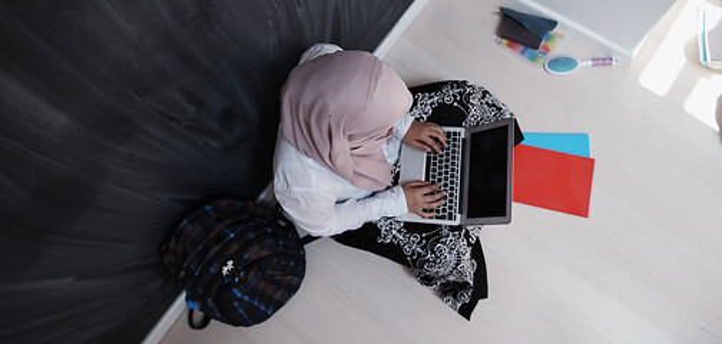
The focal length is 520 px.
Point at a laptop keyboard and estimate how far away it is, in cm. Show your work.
Location: (447, 175)
Edge pixels: (444, 218), (449, 132)
Size in the image = √((449 - 444)² + (218 - 132)²) = 86 px
Real size ≈ 27.1 cm
Distance from the camera = focal length × real size / size in the image = 520 × 27.1 / 86 = 163.9 cm
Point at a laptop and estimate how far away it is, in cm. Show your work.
Location: (466, 175)
Edge pixels: (397, 217), (513, 151)
Size in the image = √((513 - 397)² + (217 - 151)²) = 133 px
Real size ≈ 40.6 cm
Distance from the camera = focal length × real size / size in the image = 520 × 40.6 / 133 = 158.7 cm
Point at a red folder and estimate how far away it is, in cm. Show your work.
Location: (552, 179)
Edge pixels: (514, 165), (590, 194)
Size in the image = √((590 - 514)² + (194 - 165)²) = 81 px
Real size ≈ 29.2 cm
Distance from the camera = focal length × real size / size in the image = 520 × 29.2 / 81 = 187.5 cm
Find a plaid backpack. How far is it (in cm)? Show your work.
Location: (235, 261)
Edge pixels: (161, 248), (304, 274)
Size in the image = √((304 - 161)² + (274 - 248)²) = 145 px
Real size ≈ 41.7 cm
Distance from the camera = focal length × real size / size in the image = 520 × 41.7 / 145 = 149.5 cm
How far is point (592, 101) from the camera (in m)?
1.933
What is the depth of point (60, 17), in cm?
90.2
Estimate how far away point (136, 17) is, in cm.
100.3
